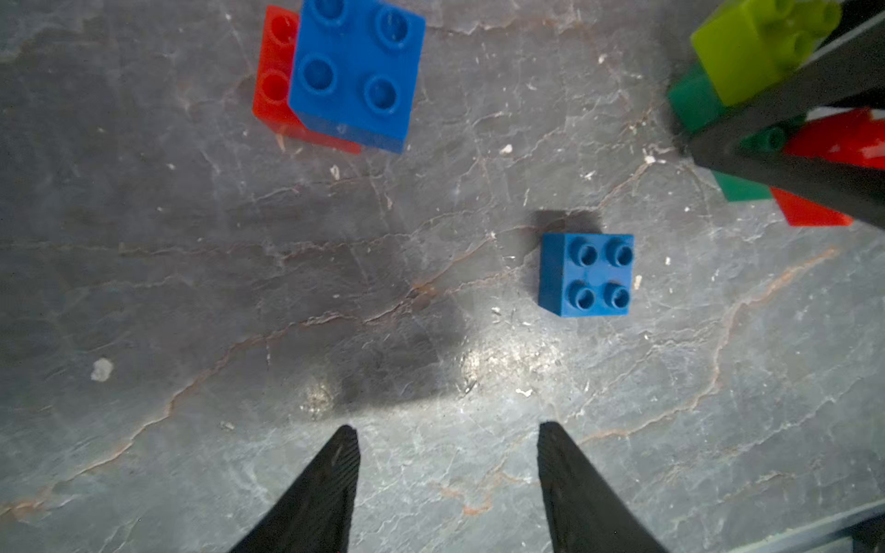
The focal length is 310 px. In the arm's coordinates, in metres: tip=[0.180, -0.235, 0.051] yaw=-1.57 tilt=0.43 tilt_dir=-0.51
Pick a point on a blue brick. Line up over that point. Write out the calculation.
Blue brick: at (587, 275)
Spot straight below the gripper: (425, 381)
Error right in the image ≈ 0.065 m
Error up in the image ≈ 0.045 m
Image right, in the arm's axes = (cos(yaw), sin(yaw)) = (cos(-1.57), sin(-1.57)) = (0.001, -1.000)
Image up, in the arm's axes = (-sin(yaw), cos(yaw)) = (1.000, 0.001)
Move = error right * image right + error up * image up = 0.065 * (0.001, -1.000) + 0.045 * (1.000, 0.001) = (0.045, -0.065) m
New position = tip + move = (0.180, -0.235) + (0.045, -0.065) = (0.225, -0.300) m
Distance to move = sqrt(0.045^2 + (-0.065)^2) = 0.079 m
Lined up already (within 0.02 m)? 0.079 >= 0.02, so no
